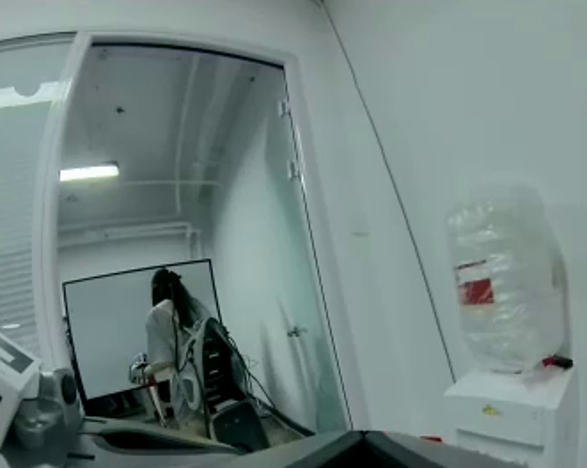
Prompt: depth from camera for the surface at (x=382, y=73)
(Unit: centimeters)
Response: The camera is separated from the surface at (x=382, y=73) by 109.0 centimeters.

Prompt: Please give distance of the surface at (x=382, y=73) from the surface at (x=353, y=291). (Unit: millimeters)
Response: The actual distance between the surface at (x=382, y=73) and the surface at (x=353, y=291) is close to 960 millimeters.

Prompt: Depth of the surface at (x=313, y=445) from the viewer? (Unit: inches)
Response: Along the camera's viewing axis, the surface at (x=313, y=445) is 3.1 inches out.

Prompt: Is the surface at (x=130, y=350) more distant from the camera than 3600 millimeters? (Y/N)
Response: N

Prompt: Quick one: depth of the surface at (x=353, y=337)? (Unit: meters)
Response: Looking through the camera, the surface at (x=353, y=337) is about 1.008 meters away.

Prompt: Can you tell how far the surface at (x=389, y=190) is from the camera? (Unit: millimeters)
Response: The distance from the camera to the surface at (x=389, y=190) is 1044 millimeters.

